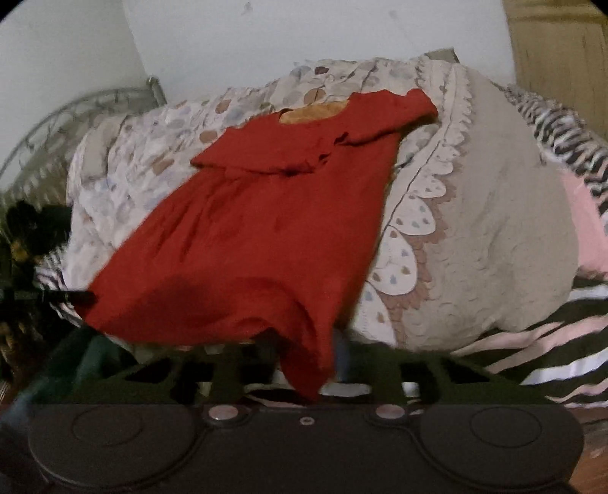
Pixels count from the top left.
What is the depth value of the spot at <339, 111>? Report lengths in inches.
Around 19.5 inches

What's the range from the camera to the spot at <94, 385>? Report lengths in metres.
Around 0.055 metres

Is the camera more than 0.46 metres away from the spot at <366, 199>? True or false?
False

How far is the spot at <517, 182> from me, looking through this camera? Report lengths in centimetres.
Around 21.3 centimetres

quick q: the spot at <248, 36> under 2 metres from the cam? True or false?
True

